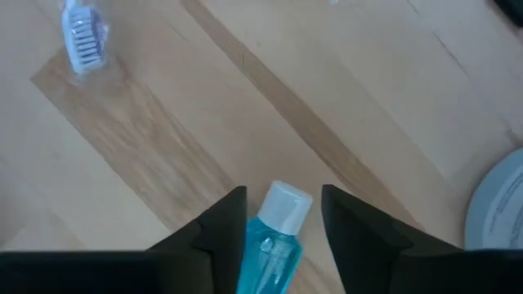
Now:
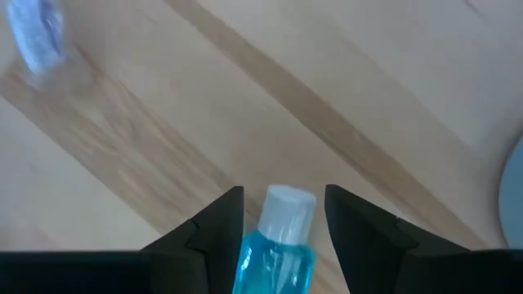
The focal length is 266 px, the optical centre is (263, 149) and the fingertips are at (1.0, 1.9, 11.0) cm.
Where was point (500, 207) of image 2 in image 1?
[465, 227]
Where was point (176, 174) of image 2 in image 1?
[187, 174]
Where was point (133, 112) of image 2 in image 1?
[155, 114]
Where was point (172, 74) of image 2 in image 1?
[193, 85]
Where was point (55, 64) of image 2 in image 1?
[96, 67]
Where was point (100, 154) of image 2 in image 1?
[121, 150]
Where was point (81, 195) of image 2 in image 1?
[98, 186]
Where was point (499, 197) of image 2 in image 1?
[465, 218]
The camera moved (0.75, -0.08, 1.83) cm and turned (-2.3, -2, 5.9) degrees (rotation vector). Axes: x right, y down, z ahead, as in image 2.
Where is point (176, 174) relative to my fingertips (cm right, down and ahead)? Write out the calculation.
Match in image 1: (187, 174)
Lens distortion: small
Without the rotation = (187, 174) rotated by (2.3, 2, -5.9) degrees = (200, 170)
Parallax in x = 200 - 176 = 24 px
Pixels from centre = 200 - 263 = -63 px
Depth = (focal length * move right - pixels from centre * move ahead) / parallax = (266 * 0.75 - (-63) * 1.83) / 24 = (199.5 - (-115.29)) / 24 = 314.79 / 24 = 13.1 cm
Right of the camera = (x - centre x) * depth / focal length = (176 - 263) * 13.1 / 266 = -4.3 cm
Down from the camera = (y - centre y) * depth / focal length = (174 - 149) * 13.1 / 266 = 1.2 cm
From the fingertips = (right, down, depth) - fingertips = (-4.3, 1.2, 13.1) - (1.0, 1.9, 11.0) = (-5.3, -0.7, 2.1) cm
Between the fingers? no
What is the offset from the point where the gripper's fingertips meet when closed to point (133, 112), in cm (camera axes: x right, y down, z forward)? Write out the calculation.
Match in image 1: (155, 114)
Lens distortion: small
Without the rotation = (155, 114) rotated by (2.3, 2, -5.9) degrees = (162, 114)
Parallax in x = 162 - 133 = 29 px
Pixels from centre = 162 - 263 = -101 px
Depth = (focal length * move right - pixels from centre * move ahead) / parallax = (266 * 0.75 - (-101) * 1.83) / 29 = (199.5 - (-184.83)) / 29 = 384.33 / 29 = 13.3 cm
Right of the camera = (x - centre x) * depth / focal length = (133 - 263) * 13.3 / 266 = -6.5 cm
Down from the camera = (y - centre y) * depth / focal length = (112 - 149) * 13.3 / 266 = -1.9 cm
From the fingertips = (right, down, depth) - fingertips = (-6.5, -1.9, 13.3) - (1.0, 1.9, 11.0) = (-7.5, -3.8, 2.3) cm
Between the fingers? no
